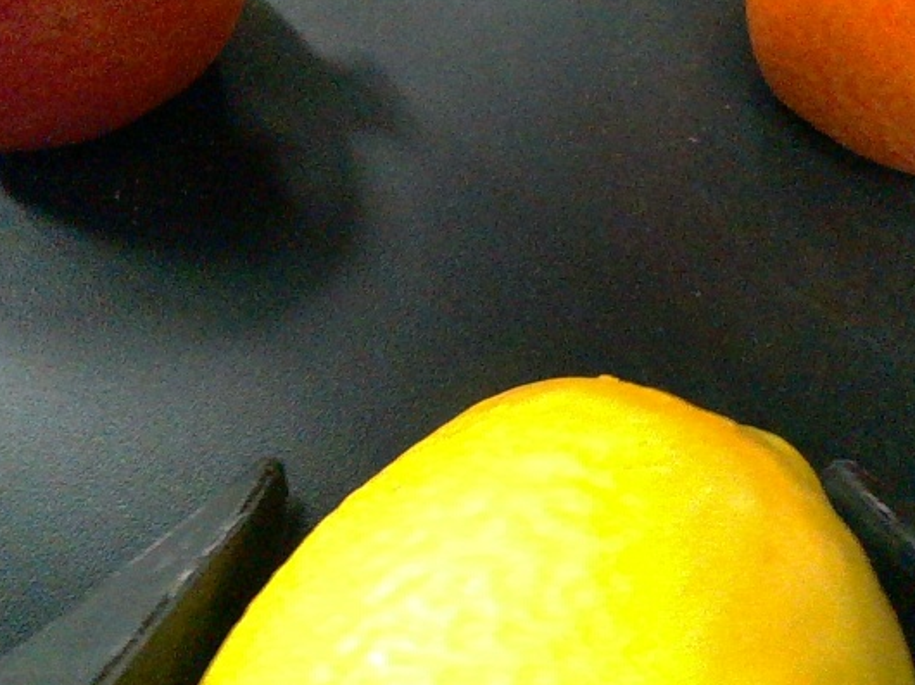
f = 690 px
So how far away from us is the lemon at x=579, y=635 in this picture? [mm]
55 mm.

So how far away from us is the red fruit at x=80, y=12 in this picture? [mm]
85 mm.

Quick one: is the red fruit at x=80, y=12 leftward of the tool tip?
Yes.

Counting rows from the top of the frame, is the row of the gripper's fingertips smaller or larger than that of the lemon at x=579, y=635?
Smaller.

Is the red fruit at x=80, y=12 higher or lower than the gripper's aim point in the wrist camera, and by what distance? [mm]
62 mm up.

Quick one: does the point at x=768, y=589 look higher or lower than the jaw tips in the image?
Lower.

